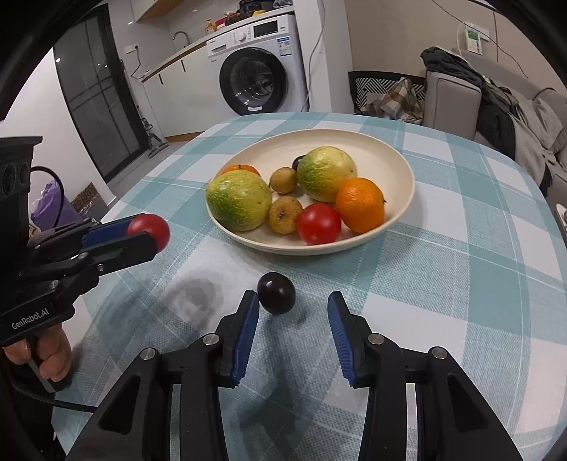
In this image, which is closer: the large yellow-green fruit located at <239, 197> or the bowl?
A: the bowl
B: the large yellow-green fruit
Answer: B
What would you say the width of the large yellow-green fruit located at <239, 197> is?
A: 4.5 cm
B: 2.1 cm
C: 1.4 cm
D: 3.0 cm
Answer: A
